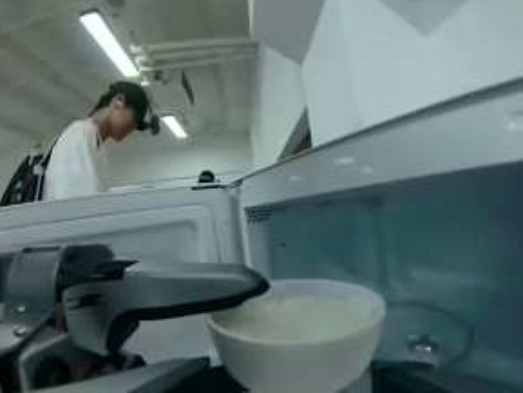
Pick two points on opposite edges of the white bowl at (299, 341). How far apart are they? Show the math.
Real span ≈ 7.5 cm
Edge pixels: (212, 339), (379, 339)
Apparent span = 379 − 212 = 167 px
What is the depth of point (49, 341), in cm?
9.0
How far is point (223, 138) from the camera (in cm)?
433.6
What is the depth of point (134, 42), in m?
2.29
